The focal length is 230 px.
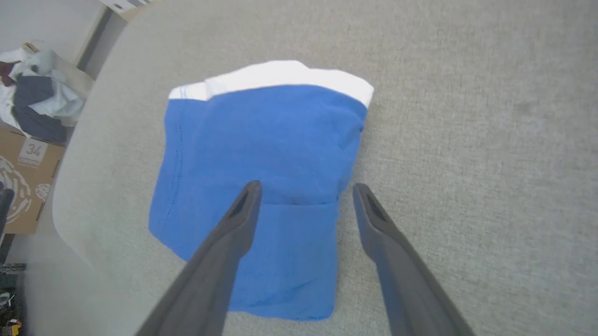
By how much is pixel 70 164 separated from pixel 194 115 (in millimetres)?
403

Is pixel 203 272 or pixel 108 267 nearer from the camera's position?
pixel 203 272

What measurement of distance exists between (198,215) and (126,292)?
8.39 inches

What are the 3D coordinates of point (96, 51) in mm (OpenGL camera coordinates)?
(-1406, 801, -1518)

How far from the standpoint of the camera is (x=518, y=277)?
4.81 inches

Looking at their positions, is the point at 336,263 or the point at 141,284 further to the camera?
the point at 141,284

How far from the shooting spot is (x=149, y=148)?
29.1 centimetres

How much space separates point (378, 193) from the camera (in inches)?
6.44

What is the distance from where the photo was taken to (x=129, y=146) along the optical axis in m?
0.315

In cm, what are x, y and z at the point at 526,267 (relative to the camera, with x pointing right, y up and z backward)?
(12.2, -5.4, -12.2)

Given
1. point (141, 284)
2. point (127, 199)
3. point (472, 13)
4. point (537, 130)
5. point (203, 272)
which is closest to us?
point (203, 272)

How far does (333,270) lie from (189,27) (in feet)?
1.253

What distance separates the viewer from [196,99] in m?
0.189

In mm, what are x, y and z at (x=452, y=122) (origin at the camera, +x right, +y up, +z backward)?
(102, 31, -156)

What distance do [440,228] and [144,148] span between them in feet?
1.095

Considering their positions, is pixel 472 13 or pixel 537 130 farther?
pixel 472 13

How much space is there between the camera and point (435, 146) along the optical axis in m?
0.156

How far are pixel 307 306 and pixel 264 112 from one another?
0.123 metres

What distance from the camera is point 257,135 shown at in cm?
15.1

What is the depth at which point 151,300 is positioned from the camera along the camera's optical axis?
9.89 inches

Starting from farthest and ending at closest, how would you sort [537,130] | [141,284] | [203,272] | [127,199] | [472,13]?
1. [127,199]
2. [141,284]
3. [472,13]
4. [537,130]
5. [203,272]

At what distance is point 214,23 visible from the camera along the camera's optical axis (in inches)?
12.30
